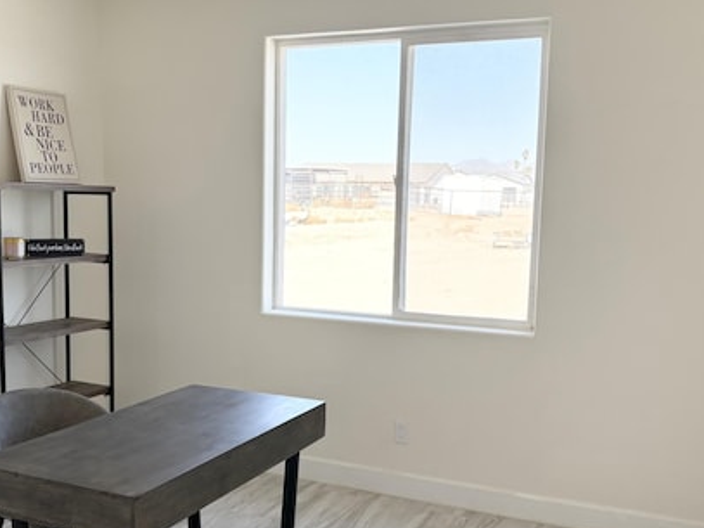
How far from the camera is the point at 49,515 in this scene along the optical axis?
210 cm

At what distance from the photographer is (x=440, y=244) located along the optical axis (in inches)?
160

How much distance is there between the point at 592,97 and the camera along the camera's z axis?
365cm

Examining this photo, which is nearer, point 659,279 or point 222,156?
point 659,279

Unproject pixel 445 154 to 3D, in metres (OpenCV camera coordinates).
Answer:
(0.46, -0.54, 4.03)

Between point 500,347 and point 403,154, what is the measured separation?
42.2 inches

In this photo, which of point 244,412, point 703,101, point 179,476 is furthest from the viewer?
point 703,101

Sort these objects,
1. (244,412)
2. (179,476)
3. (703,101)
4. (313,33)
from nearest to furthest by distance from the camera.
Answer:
(179,476)
(244,412)
(703,101)
(313,33)

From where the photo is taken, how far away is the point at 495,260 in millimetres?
3955

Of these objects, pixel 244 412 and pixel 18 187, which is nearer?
pixel 244 412

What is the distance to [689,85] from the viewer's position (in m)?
3.49

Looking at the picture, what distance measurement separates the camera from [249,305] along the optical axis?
4378mm

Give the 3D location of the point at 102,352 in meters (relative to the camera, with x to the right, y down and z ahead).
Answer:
(-1.49, 0.53, 4.72)

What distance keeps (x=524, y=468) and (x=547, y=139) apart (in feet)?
5.08

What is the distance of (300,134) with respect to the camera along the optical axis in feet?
14.4

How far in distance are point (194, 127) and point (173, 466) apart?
102 inches

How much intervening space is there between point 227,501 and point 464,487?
1183 mm

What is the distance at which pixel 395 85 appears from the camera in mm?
4139

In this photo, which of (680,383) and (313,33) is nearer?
(680,383)

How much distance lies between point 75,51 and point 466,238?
7.94 feet

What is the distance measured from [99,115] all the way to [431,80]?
6.45 ft

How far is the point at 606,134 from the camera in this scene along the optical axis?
363 centimetres

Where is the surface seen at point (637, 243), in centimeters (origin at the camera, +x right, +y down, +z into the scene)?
(125, -9, 360)
